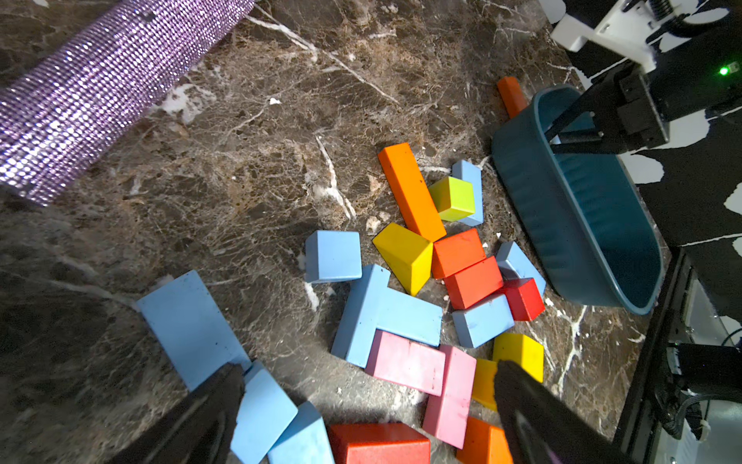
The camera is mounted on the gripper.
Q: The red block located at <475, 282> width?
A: 30 millimetres
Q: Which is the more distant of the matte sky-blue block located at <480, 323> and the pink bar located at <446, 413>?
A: The matte sky-blue block
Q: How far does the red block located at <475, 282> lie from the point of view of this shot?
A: 237 millimetres
